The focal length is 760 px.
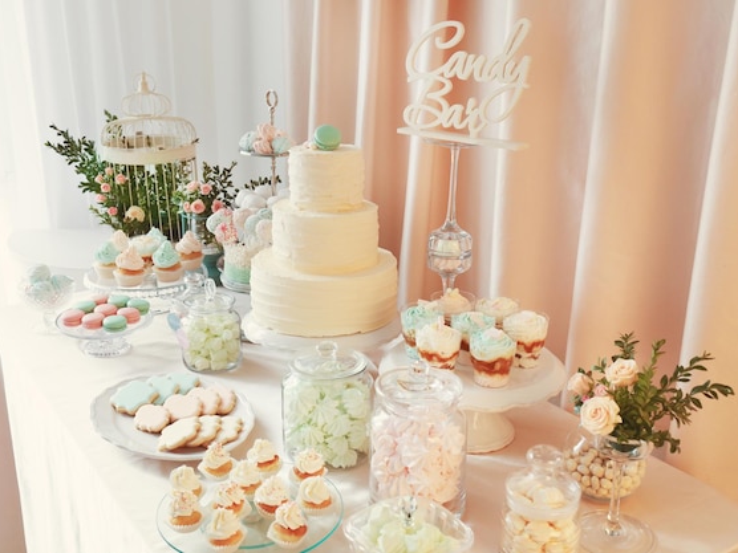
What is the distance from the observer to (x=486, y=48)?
5.02ft

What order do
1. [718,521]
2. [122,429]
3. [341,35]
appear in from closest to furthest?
1. [718,521]
2. [122,429]
3. [341,35]

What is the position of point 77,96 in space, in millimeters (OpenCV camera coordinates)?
(-882, -547, 2288)

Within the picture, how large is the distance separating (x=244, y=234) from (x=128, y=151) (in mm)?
360

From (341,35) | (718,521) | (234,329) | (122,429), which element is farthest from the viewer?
(341,35)

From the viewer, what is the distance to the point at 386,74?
1772mm

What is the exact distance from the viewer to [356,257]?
4.40 ft

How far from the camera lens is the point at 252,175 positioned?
2.66 m

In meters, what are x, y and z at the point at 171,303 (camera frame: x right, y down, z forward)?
(-0.43, 0.06, 1.63)

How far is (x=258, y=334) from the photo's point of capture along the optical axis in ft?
4.40

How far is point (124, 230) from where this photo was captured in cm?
188

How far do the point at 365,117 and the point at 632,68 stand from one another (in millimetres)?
718

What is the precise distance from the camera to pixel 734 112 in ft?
3.36

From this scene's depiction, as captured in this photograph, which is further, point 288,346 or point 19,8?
point 19,8

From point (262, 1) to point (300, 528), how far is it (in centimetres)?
202

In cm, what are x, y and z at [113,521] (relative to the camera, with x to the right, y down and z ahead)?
(-37, 35, 109)

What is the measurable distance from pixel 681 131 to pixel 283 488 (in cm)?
81

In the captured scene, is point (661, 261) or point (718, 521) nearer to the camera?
point (718, 521)

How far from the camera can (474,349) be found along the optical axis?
112 centimetres

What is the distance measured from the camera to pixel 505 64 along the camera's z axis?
1232 millimetres

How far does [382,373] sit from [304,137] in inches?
46.0

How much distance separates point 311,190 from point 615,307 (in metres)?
0.56
